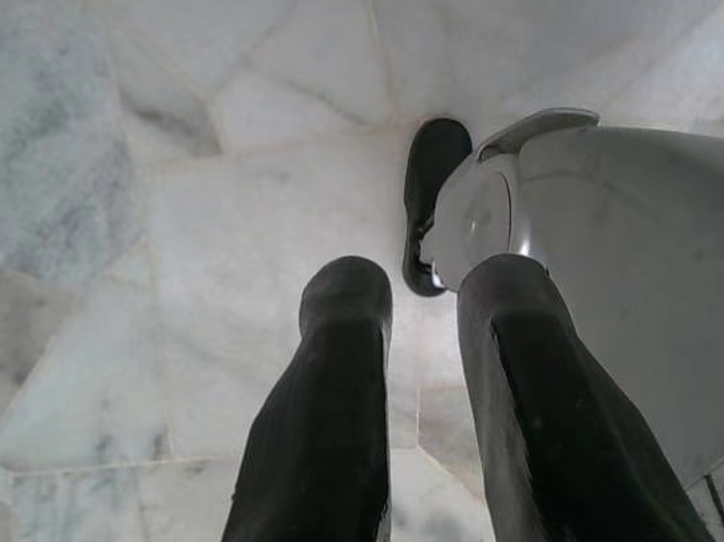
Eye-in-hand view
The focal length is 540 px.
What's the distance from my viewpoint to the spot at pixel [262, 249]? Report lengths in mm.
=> roughly 620 mm
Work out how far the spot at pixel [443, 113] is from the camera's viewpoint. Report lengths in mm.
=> roughly 572 mm
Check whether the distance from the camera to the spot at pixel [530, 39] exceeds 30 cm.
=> yes
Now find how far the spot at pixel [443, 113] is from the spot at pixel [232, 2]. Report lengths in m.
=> roughly 0.252 m
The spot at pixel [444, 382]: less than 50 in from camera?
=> yes
